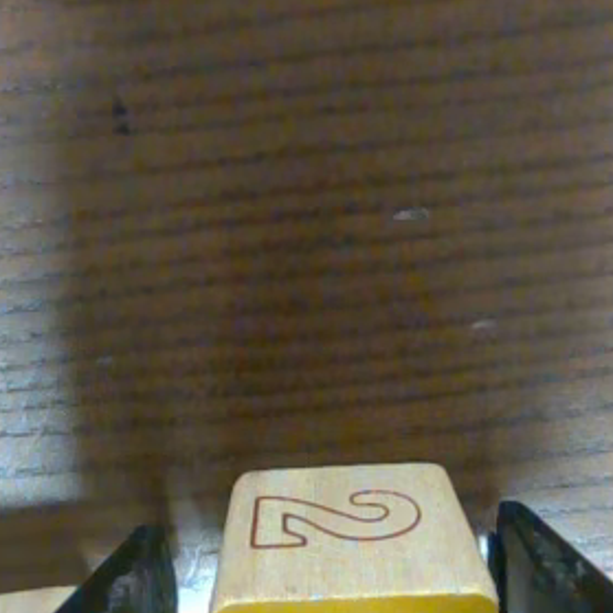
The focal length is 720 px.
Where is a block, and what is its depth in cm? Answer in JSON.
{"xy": [354, 603], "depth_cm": 7.4}
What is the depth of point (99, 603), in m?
0.071
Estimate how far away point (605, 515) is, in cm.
10.3
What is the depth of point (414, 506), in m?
0.089
